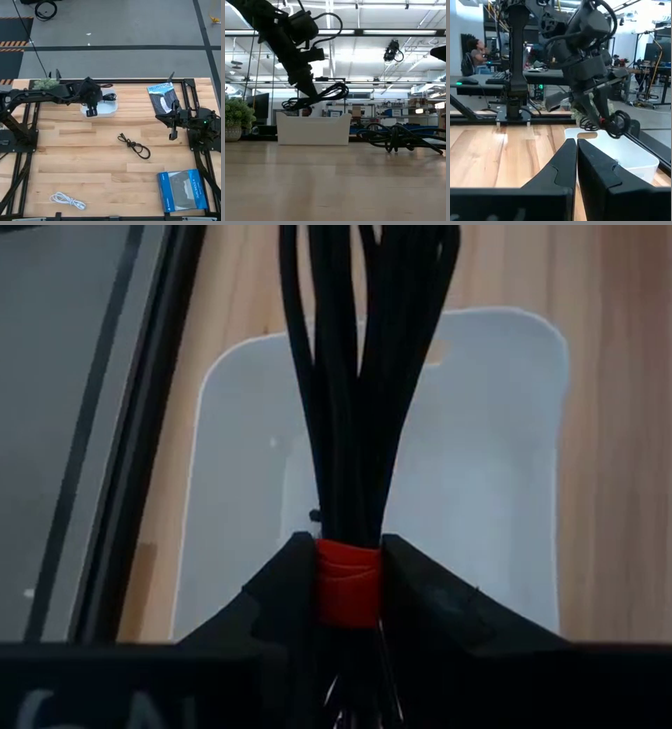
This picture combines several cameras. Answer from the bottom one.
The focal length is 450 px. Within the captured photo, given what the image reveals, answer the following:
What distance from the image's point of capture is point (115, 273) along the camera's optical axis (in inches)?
64.65

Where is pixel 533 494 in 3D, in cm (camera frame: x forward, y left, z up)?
(21.4, -9.1, -0.8)

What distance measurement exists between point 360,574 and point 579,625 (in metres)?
0.152

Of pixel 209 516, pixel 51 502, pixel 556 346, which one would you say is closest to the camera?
pixel 556 346

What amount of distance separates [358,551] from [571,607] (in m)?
0.151

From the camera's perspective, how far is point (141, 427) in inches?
10.89

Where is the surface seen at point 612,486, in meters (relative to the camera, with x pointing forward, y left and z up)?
(0.208, -0.123, -0.004)

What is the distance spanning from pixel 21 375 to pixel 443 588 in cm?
203.6

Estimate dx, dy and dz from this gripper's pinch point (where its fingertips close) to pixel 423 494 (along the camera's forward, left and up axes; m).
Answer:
(0.118, -0.039, 0.011)

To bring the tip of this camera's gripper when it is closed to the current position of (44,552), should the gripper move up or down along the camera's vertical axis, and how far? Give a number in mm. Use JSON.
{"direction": "down", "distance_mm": 224}

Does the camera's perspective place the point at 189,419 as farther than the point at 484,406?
Yes

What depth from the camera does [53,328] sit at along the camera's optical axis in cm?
166.9

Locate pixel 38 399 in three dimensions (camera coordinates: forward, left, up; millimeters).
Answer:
(1597, 1092, 285)

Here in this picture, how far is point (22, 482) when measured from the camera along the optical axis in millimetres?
1517

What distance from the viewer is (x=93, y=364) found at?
1.558 metres

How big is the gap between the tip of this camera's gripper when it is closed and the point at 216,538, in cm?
9.9

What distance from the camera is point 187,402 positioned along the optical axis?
287mm

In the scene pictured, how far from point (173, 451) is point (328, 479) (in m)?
0.210

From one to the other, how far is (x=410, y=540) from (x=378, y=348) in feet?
0.478

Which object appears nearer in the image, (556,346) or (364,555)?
(364,555)

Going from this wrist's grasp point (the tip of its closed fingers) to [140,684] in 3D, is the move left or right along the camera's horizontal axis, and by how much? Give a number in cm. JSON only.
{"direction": "left", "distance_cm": 1.9}

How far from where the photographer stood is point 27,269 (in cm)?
181.0

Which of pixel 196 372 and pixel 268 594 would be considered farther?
pixel 196 372

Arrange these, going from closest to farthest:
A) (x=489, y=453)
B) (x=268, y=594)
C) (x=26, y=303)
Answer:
(x=268, y=594) < (x=489, y=453) < (x=26, y=303)

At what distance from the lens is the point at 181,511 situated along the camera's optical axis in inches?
10.56

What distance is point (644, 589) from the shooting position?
19.5 centimetres
